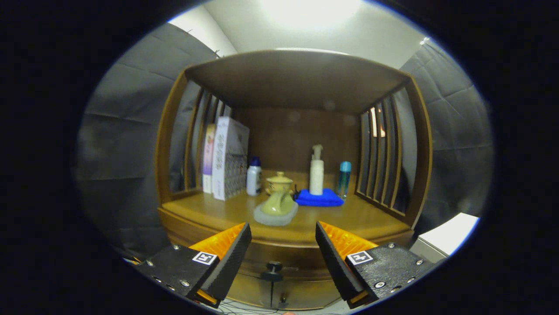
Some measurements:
The real-world distance between the yellow-green ceramic pot located at (x=278, y=198) and the small blue bottle located at (x=344, y=178) is approximately 252 mm.
Seen from the camera, the white pump bottle located at (x=316, y=173) lies at a depth of 438 mm.
A string stretched from the white pump bottle located at (x=316, y=173) to the folded blue cloth located at (x=319, y=199) would measure 105 mm.
As far as I can tell, the small blue bottle located at (x=344, y=178) is 418 mm from the camera.
Pixel (x=167, y=173) is at a depth of 238 mm.
The distance from the camera to the shelf-like countertop located at (x=349, y=218) is 270 mm.
